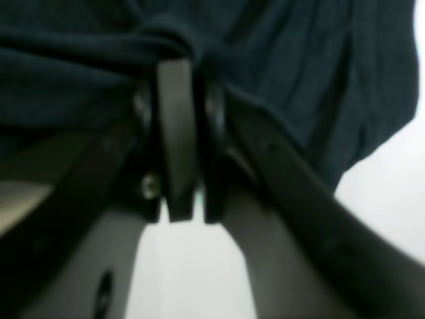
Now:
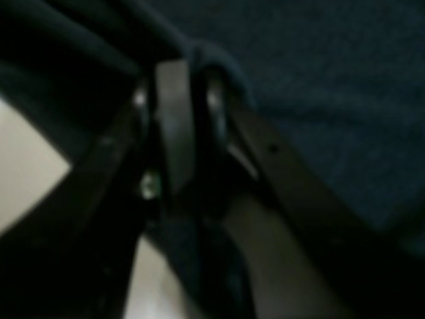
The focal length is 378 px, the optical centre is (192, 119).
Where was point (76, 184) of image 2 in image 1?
on the gripper
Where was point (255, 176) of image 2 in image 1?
on the gripper
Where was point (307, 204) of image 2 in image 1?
on the gripper
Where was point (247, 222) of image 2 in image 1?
on the gripper
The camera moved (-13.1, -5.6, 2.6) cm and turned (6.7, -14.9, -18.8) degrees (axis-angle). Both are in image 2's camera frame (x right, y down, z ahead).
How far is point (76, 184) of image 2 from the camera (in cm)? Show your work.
In image 1: it moves with the camera, so can't triangulate
Depth ≈ 7.0 cm
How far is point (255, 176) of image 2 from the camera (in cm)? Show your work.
In image 1: it moves with the camera, so can't triangulate
Depth ≈ 7.7 cm
